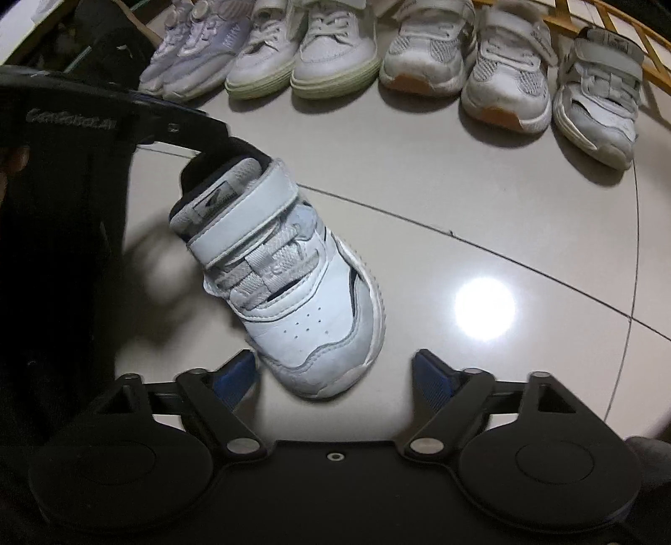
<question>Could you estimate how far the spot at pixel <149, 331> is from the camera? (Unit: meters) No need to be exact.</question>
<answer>Approximately 0.22 m.</answer>
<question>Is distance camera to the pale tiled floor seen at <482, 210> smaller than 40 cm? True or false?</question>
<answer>True.</answer>
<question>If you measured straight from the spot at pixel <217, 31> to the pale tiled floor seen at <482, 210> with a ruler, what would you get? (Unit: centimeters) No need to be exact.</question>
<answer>Approximately 35 cm.</answer>
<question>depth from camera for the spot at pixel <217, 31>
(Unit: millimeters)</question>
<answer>Approximately 260 mm.</answer>
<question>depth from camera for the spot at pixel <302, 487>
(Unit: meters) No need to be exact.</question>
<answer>Approximately 0.05 m.</answer>
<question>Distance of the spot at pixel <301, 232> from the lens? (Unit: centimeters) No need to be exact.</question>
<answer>Approximately 14 cm.</answer>
